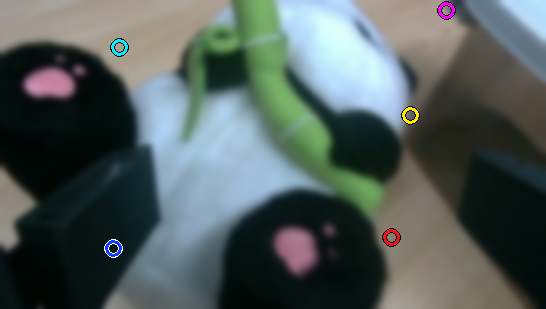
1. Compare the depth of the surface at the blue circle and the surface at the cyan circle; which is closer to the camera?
the surface at the blue circle
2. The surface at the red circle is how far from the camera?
218 mm
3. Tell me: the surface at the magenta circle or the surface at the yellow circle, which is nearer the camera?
the surface at the yellow circle
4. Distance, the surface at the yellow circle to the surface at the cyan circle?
269 mm
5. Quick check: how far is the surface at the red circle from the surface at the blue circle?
194 mm
